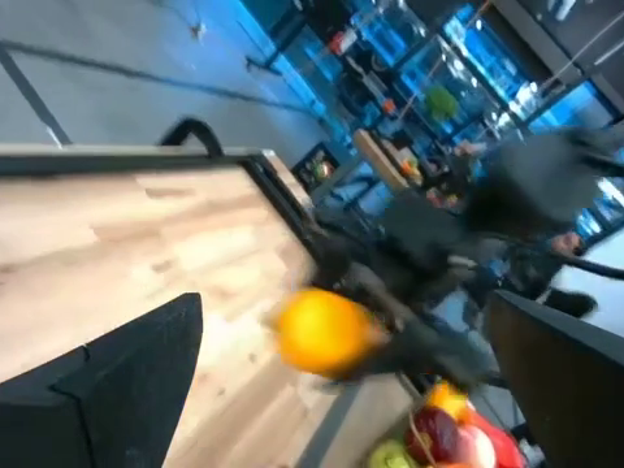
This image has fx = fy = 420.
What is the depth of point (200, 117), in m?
3.03
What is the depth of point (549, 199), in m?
0.25
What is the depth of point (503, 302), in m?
0.10
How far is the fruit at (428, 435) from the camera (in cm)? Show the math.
True span ≈ 6.4 cm
Edge pixels: (406, 435), (458, 435)
Span in pixels = 458 − 406 = 52 px
Distance from the camera = focal length × true span / span in pixels = 420 × 6.4 / 52 = 51.7 cm
